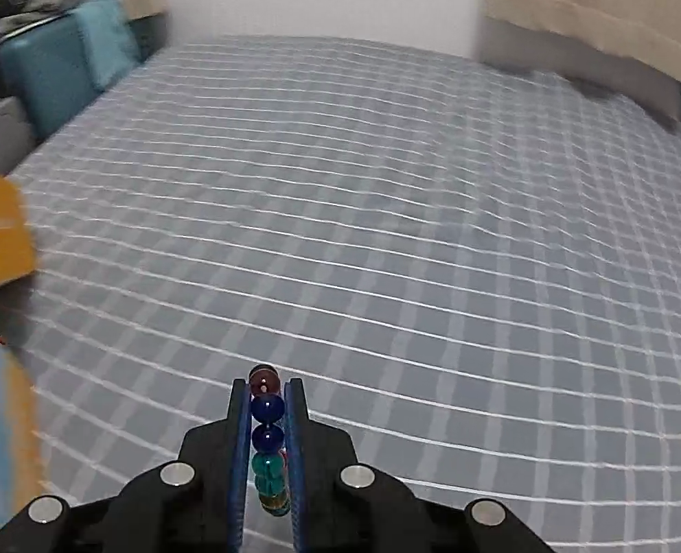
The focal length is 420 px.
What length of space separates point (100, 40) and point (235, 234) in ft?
2.484

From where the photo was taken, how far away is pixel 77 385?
0.326 metres

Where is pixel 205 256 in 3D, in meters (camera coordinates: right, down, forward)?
(-0.156, -0.024, 0.473)

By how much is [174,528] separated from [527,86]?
1007mm

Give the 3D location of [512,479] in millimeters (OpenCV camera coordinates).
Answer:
(144, 158, 291)

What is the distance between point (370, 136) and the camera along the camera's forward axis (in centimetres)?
69.5

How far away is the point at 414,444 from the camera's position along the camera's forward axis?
0.316m

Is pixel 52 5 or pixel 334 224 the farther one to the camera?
pixel 52 5

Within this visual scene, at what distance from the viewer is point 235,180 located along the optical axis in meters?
0.595

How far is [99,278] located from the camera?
434 mm

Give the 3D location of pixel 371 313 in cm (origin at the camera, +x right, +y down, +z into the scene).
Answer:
(3.1, 3.6, 41.9)

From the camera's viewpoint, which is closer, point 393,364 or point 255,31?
point 393,364

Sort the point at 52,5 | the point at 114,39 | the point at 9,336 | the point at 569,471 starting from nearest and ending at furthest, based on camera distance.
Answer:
the point at 569,471
the point at 9,336
the point at 52,5
the point at 114,39

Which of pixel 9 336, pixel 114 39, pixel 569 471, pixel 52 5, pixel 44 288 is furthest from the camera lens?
pixel 114 39

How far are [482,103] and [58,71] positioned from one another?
0.924m

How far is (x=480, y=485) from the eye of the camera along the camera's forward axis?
0.288m

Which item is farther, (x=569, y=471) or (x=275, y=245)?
(x=275, y=245)

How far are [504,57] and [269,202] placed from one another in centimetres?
73.9

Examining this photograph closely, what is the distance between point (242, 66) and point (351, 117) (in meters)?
0.335

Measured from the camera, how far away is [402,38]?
913mm

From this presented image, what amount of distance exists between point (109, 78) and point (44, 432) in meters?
0.930

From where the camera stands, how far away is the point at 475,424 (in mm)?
331

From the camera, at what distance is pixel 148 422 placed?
31.0 cm
